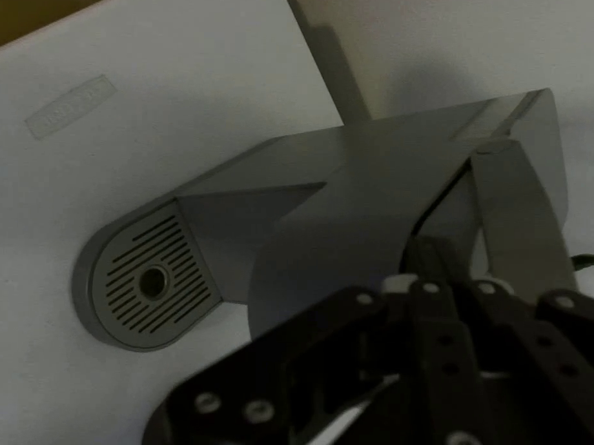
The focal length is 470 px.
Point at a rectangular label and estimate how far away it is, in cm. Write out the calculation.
Location: (86, 97)
Edge pixels: (30, 130), (110, 83)
Size in pixels = sqrt((110 - 30)^2 + (130 - 83)^2) = 93 px
Physical size: about 7.2 cm
Depth = focal length * physical size / size in pixels = 470 * 7.2 / 93 = 36.4 cm
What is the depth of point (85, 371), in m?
0.362
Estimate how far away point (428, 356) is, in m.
0.092
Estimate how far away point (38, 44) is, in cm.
34.3
